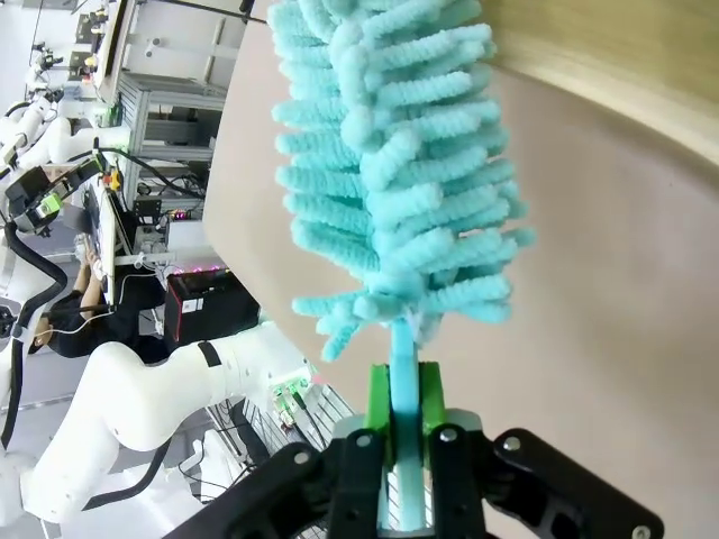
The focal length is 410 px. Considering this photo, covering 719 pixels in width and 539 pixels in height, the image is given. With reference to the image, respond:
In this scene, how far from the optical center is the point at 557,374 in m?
0.29

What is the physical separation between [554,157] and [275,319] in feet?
1.37

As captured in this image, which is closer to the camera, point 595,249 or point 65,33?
point 595,249

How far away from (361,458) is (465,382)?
27.5 cm

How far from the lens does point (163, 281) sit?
6.917 feet

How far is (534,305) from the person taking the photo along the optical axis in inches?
11.63

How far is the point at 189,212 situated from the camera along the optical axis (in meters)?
2.03

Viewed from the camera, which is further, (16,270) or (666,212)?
(16,270)

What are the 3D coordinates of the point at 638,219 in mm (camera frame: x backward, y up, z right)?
(-228, 41, 197)

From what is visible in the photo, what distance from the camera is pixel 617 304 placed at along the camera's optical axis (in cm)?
24.7

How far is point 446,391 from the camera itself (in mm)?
366

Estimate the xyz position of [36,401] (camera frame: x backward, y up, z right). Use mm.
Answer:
(-2367, -927, -2394)

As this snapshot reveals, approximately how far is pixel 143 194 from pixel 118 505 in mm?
1480

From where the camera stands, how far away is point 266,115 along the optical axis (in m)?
0.53

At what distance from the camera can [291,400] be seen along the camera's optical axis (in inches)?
28.64

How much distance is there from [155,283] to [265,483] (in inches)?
92.32

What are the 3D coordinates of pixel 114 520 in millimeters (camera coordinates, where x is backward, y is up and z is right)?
(-665, -517, -507)

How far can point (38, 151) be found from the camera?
1.36m

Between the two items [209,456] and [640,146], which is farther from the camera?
[209,456]

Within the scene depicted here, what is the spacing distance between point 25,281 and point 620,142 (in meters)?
0.79

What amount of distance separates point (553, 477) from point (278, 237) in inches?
19.15

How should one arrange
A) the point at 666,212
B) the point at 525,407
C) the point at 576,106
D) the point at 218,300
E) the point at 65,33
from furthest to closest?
1. the point at 65,33
2. the point at 218,300
3. the point at 525,407
4. the point at 576,106
5. the point at 666,212

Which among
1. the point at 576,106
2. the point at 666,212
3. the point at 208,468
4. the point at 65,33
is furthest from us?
the point at 65,33
